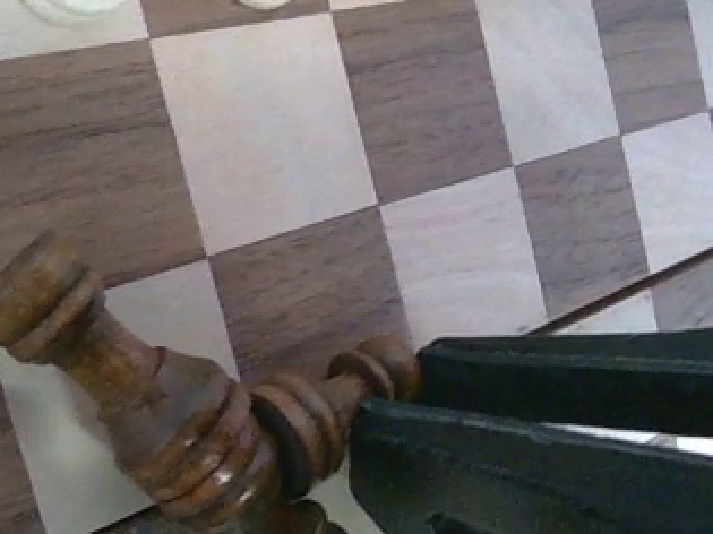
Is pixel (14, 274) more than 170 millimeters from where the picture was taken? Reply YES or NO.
NO.
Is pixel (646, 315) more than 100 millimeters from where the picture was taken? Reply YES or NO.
YES.
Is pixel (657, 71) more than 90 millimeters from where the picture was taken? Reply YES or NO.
YES.
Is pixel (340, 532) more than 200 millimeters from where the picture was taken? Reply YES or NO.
NO.
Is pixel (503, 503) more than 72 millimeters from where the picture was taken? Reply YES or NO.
YES.
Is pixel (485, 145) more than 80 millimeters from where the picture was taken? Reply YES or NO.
YES.
